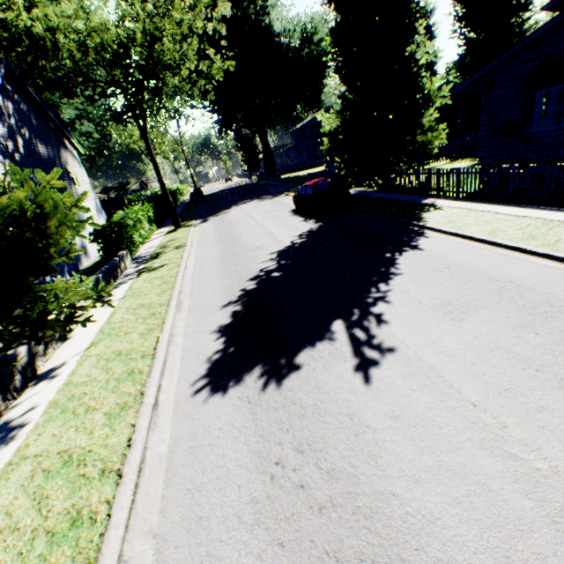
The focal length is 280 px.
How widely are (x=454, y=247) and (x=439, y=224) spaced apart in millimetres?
2019

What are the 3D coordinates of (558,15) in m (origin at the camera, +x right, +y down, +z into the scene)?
(10.03, -9.68, 10.24)

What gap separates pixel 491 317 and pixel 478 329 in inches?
17.5

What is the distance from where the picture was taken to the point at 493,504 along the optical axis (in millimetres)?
2641

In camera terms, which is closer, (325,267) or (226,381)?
(226,381)

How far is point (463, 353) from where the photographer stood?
4.38 metres

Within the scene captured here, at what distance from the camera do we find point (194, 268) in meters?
11.8

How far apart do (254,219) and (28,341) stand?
1408cm

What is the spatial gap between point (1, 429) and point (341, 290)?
285 inches

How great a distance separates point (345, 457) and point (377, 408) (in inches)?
32.7

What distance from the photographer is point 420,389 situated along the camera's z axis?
3.95 meters

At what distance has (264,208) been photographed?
2241cm

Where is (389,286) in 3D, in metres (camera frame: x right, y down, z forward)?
(2.57, 0.12, 6.77)

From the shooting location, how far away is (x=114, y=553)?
2.88m

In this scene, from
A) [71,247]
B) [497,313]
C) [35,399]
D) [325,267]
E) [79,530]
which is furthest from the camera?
[325,267]

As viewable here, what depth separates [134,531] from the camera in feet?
10.3

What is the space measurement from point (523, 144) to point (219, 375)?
1644 cm

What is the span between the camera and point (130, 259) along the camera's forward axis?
48.4 ft

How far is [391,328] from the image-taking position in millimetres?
5328

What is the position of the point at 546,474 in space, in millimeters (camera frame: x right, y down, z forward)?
(2592, 1884, 2760)

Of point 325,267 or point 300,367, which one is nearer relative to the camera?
point 300,367

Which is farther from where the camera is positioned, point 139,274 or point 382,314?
point 139,274

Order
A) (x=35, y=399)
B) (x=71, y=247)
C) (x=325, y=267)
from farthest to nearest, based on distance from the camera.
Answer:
(x=325, y=267) > (x=71, y=247) > (x=35, y=399)
